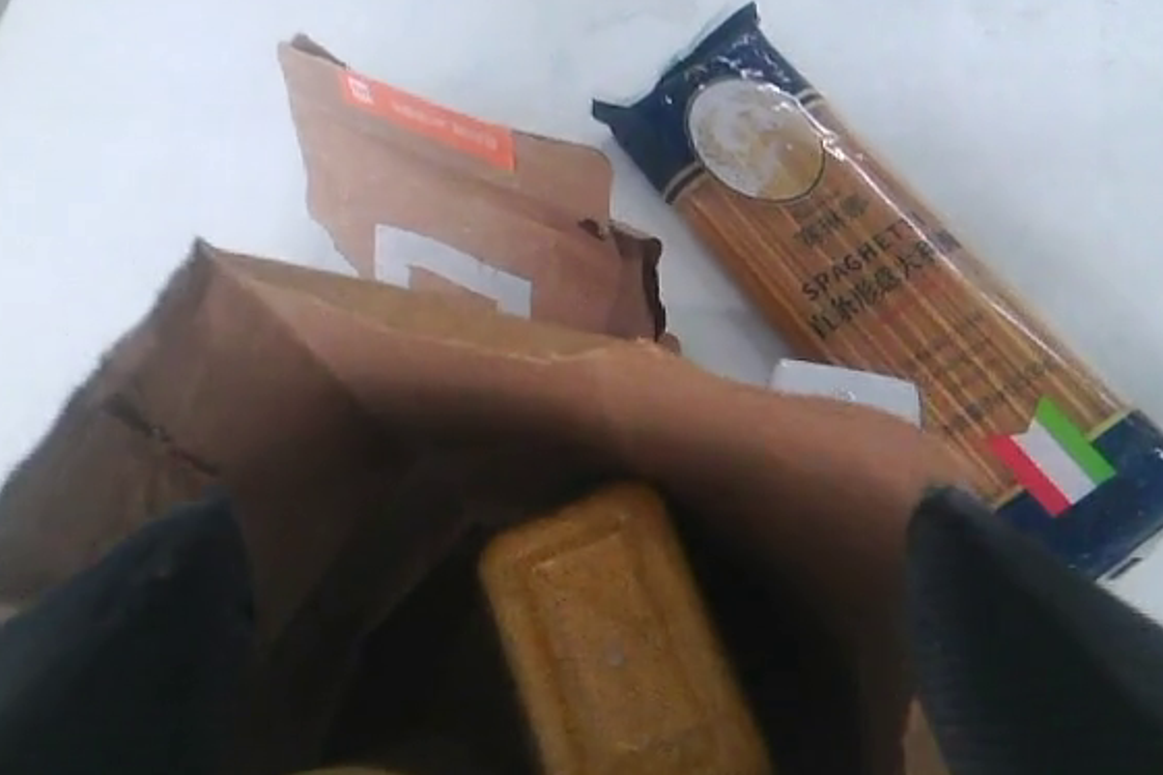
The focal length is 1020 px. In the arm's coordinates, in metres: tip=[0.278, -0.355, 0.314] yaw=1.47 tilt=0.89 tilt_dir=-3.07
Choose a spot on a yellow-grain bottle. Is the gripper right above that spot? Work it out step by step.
Yellow-grain bottle: at (618, 657)
Going straight down, the gripper lands at: (694, 719)
Error right in the image ≈ -0.018 m
Error up in the image ≈ 0.014 m
Image right, in the arm's axes = (cos(yaw), sin(yaw)) = (cos(1.47), sin(1.47)) = (0.101, 0.995)
Image up, in the arm's axes = (-sin(yaw), cos(yaw)) = (-0.995, 0.101)
Move = error right × image right + error up × image up = -0.018 × (0.101, 0.995) + 0.014 × (-0.995, 0.101) = (-0.016, -0.016) m
Target = tip + move = (0.278, -0.355) + (-0.016, -0.016) = (0.262, -0.371) m
Length of the move = √((-0.016)² + (-0.016)²) = 0.023 m
Lined up (within 0.02 m)? 0.023 ≥ 0.02, so no
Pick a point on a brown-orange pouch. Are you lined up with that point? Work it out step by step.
Brown-orange pouch: at (465, 220)
Going straight down, the gripper lands at: (694, 719)
Error right in the image ≈ -0.069 m
Error up in the image ≈ 0.159 m
Image right, in the arm's axes = (cos(yaw), sin(yaw)) = (cos(1.47), sin(1.47)) = (0.101, 0.995)
Image up, in the arm's axes = (-sin(yaw), cos(yaw)) = (-0.995, 0.101)
Move = error right × image right + error up × image up = -0.069 × (0.101, 0.995) + 0.159 × (-0.995, 0.101) = (-0.165, -0.053) m
Target = tip + move = (0.278, -0.355) + (-0.165, -0.053) = (0.113, -0.408) m
Length of the move = √((-0.165)² + (-0.053)²) = 0.173 m
Lined up (within 0.02 m)? 0.173 ≥ 0.02, so no
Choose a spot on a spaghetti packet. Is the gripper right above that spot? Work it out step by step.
Spaghetti packet: at (898, 282)
Going straight down, the gripper lands at: (694, 719)
Error right in the image ≈ 0.082 m
Error up in the image ≈ 0.178 m
Image right, in the arm's axes = (cos(yaw), sin(yaw)) = (cos(1.47), sin(1.47)) = (0.101, 0.995)
Image up, in the arm's axes = (-sin(yaw), cos(yaw)) = (-0.995, 0.101)
Move = error right × image right + error up × image up = 0.082 × (0.101, 0.995) + 0.178 × (-0.995, 0.101) = (-0.169, 0.100) m
Target = tip + move = (0.278, -0.355) + (-0.169, 0.100) = (0.109, -0.255) m
Length of the move = √((-0.169)² + 0.100²) = 0.196 m
Lined up (within 0.02 m)? 0.196 ≥ 0.02, so no
